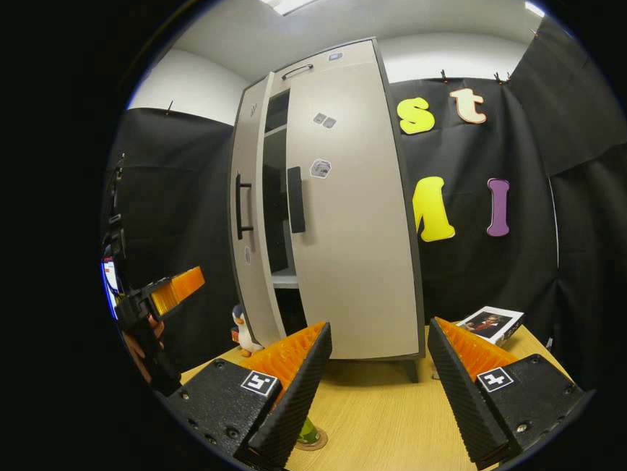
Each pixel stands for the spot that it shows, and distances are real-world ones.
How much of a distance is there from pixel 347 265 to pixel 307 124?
1.092ft

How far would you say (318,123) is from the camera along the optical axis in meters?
0.39

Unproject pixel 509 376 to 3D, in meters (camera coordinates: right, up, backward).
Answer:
(0.074, -0.067, -0.039)

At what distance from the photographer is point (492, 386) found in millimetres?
39

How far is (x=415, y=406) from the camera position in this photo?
28.0cm

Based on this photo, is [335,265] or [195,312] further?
[195,312]

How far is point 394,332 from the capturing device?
354mm

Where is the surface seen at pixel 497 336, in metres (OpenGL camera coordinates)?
(0.393, -0.260, -0.302)

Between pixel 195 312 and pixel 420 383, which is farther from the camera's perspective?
pixel 195 312

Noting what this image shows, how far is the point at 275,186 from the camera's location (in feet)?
2.84

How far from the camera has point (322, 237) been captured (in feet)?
1.28

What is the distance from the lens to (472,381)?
52 millimetres

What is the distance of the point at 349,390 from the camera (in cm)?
41.1

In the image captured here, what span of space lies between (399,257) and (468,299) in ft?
2.37

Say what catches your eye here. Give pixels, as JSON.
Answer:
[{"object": "coaster", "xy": [322, 441]}, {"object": "table", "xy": [379, 419]}]

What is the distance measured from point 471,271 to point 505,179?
51.8cm

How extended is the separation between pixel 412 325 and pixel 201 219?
2.835 ft

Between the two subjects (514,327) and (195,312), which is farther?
(195,312)
